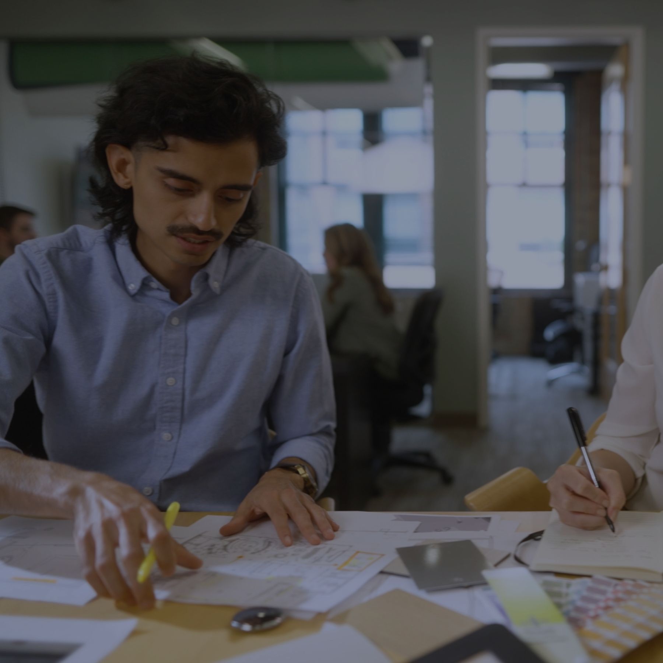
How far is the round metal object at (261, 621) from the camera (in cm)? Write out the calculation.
Edge pixels: (230, 622), (286, 616)
True span ≈ 5.8 cm
Span in pixels = √((286 − 230)² + (622 − 616)²) = 56 px
Focal length ≈ 730 px
Depth = focal length × true span / span in pixels = 730 × 5.8 / 56 = 75.6 cm
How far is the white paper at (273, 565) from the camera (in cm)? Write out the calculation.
Edge pixels: (182, 542), (385, 565)
True span ≈ 24.6 cm
Span in pixels = √((385 − 182)² + (565 − 542)²) = 204 px
Depth = focal length × true span / span in pixels = 730 × 24.6 / 204 = 88.0 cm
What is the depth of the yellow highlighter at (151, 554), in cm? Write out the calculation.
Edge pixels: (176, 501), (139, 582)
True span ≈ 9.6 cm
Span in pixels = √((176 − 139)² + (582 − 501)²) = 89 px
Depth = focal length × true span / span in pixels = 730 × 9.6 / 89 = 78.7 cm
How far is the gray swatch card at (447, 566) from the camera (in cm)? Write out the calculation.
Edge pixels: (407, 570), (485, 561)
True span ≈ 9.4 cm
Span in pixels = √((485 − 407)² + (570 − 561)²) = 79 px
Depth = focal length × true span / span in pixels = 730 × 9.4 / 79 = 86.9 cm
